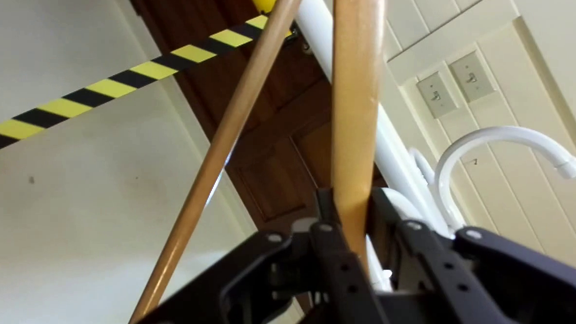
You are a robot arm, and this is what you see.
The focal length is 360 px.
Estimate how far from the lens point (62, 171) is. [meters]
1.417 meters.
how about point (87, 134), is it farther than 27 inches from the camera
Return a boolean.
True
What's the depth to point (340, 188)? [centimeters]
15.5 centimeters.
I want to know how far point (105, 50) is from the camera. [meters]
1.616 meters.
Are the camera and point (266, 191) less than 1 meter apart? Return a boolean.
False
